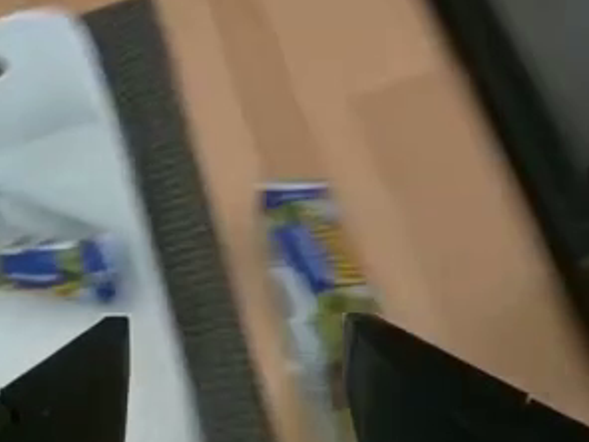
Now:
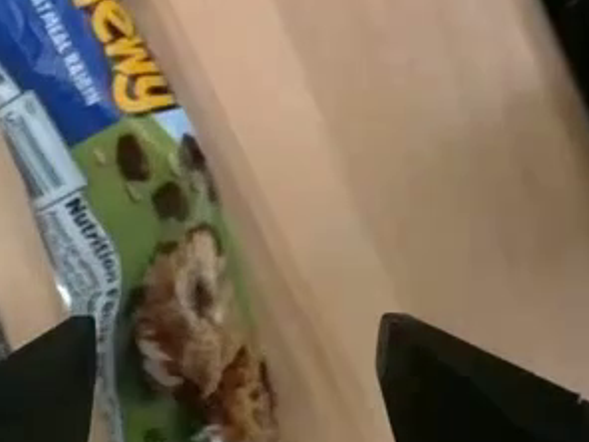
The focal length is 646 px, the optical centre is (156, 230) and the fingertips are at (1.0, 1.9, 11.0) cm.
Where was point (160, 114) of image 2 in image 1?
[355, 286]
